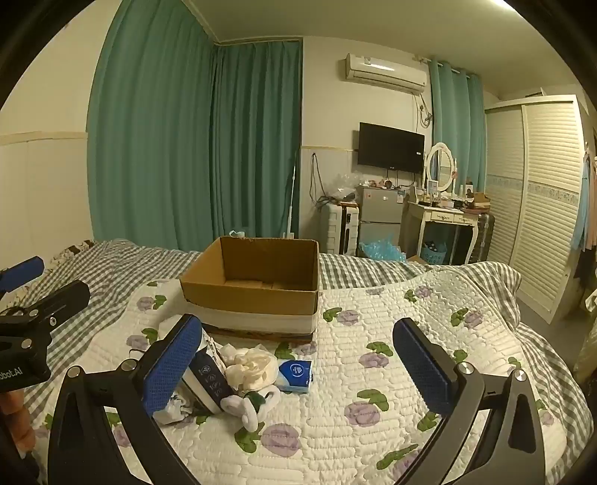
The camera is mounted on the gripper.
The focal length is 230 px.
lens-to-small blue tissue packet at pixel column 294, row 375 distance: 280mm
the small fridge at pixel column 381, row 212 observed depth: 1825mm
the plastic-wrapped tissue pack at pixel column 209, row 376 distance from the surface at column 261, row 369: 60mm
distance between the surface at column 402, row 114 and the small fridge at pixel column 381, row 212: 1110mm
the plastic-wrapped tissue pack at pixel column 209, row 376-the surface at column 130, row 307 closer to camera: the plastic-wrapped tissue pack at pixel column 209, row 376
the open cardboard box at pixel column 257, row 299 ↔ the floral quilt at pixel column 391, row 374 distance: 231mm
nearer the camera, the floral quilt at pixel column 391, row 374 or the surface at column 402, row 114: the floral quilt at pixel column 391, row 374
depth at the open cardboard box at pixel column 257, row 299: 320mm
